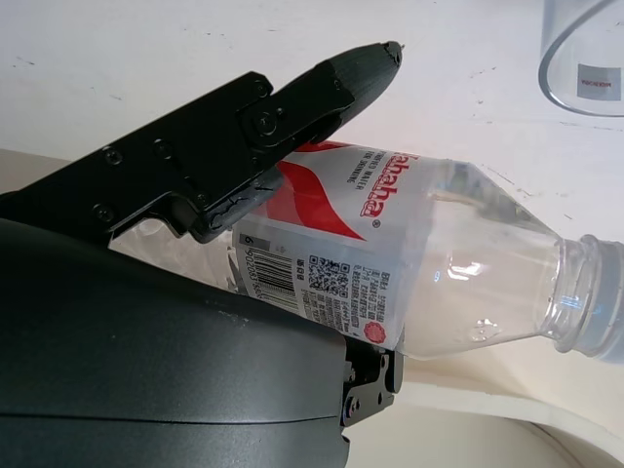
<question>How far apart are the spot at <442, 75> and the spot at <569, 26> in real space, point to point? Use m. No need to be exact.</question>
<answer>0.07 m</answer>
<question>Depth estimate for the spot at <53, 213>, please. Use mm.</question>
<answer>67 mm</answer>
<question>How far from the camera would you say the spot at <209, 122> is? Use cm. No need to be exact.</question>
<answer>8 cm</answer>
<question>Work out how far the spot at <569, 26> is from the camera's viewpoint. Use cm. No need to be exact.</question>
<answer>21 cm</answer>
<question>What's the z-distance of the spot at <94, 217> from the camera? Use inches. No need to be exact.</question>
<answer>3 in</answer>
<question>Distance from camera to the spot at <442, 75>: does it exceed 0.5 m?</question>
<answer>No</answer>
